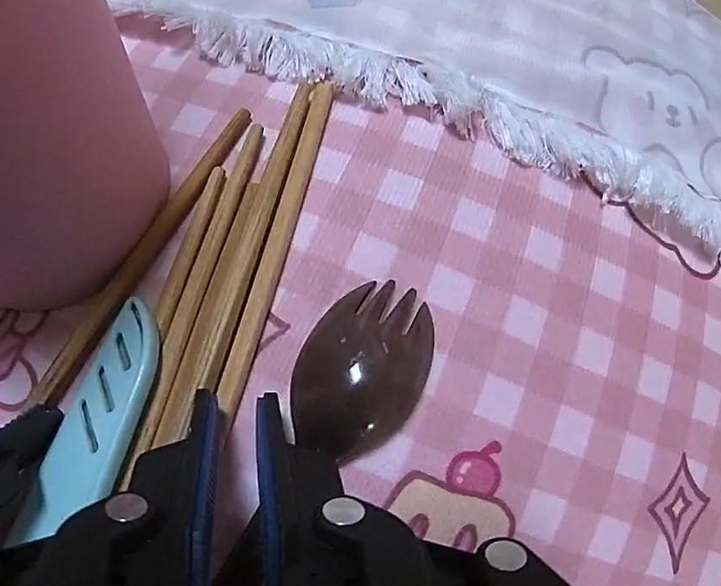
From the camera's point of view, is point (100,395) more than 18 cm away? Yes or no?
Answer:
no
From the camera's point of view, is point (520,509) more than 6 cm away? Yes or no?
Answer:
yes
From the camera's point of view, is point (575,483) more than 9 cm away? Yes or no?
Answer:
yes
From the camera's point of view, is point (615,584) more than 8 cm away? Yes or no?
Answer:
yes
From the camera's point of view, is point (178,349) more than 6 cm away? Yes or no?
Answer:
yes
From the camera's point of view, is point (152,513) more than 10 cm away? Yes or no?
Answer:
no
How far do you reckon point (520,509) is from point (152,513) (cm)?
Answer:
9.5 cm
